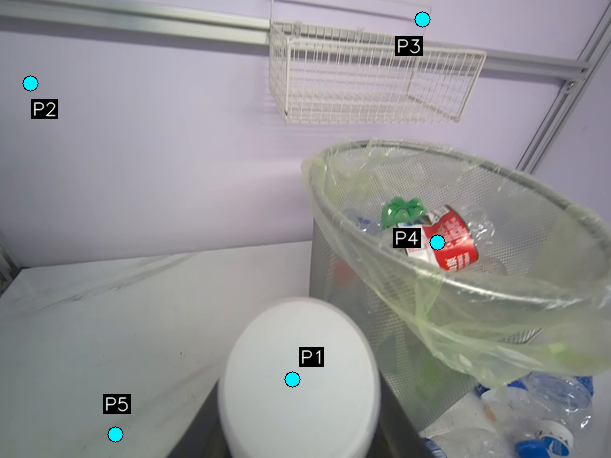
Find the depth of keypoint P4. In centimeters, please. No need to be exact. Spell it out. Twenty-seven centimetres
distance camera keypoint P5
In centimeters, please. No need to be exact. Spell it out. Thirty-one centimetres
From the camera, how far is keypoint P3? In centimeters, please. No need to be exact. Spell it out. Forty-five centimetres
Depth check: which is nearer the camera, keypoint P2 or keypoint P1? Keypoint P1
